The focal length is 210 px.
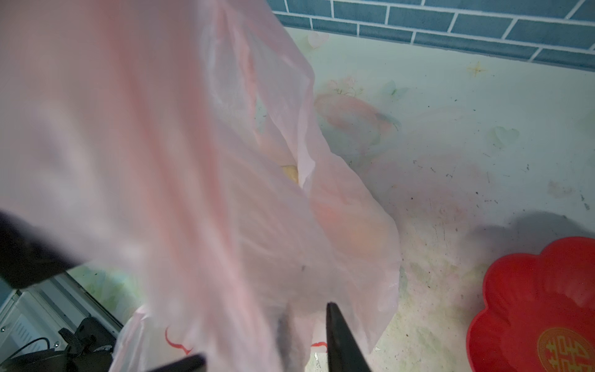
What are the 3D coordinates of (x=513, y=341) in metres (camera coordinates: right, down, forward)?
(0.274, 0.178, 0.270)

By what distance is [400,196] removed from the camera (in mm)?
356

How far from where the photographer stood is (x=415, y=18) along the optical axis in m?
0.430

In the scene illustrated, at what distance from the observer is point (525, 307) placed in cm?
27.8

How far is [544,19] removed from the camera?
0.351 m

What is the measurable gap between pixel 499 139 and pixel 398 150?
15.9 centimetres

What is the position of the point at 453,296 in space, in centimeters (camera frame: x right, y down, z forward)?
(21.5, 13.6, 29.8)

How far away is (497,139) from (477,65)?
152 mm

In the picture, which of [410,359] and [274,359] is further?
[410,359]

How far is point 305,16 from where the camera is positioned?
53.0cm

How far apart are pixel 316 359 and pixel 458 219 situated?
0.295 meters

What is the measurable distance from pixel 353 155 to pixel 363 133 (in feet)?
0.155

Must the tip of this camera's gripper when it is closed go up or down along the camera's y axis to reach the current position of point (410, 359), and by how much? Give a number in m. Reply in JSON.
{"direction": "down", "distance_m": 0.162}

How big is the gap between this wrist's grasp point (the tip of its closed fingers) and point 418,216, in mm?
311

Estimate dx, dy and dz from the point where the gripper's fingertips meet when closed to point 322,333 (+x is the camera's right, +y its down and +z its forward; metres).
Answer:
(0.028, 0.130, 0.197)

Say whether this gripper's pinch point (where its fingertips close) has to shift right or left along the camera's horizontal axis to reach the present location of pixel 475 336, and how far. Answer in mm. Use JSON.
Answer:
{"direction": "right", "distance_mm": 208}

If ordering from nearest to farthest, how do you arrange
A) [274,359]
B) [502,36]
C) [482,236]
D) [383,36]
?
[274,359] → [482,236] → [502,36] → [383,36]

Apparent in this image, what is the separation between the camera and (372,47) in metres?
0.464

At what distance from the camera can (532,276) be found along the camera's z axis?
10.66 inches

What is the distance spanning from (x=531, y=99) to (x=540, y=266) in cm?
27.8

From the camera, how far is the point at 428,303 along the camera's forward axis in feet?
0.991

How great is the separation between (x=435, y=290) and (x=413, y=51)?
434 millimetres

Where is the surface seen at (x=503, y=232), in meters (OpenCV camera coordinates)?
(0.298, 0.053, 0.310)

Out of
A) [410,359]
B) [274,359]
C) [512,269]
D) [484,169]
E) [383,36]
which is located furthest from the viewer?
[383,36]

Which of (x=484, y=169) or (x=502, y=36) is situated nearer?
(x=484, y=169)

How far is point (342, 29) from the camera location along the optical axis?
0.517 m
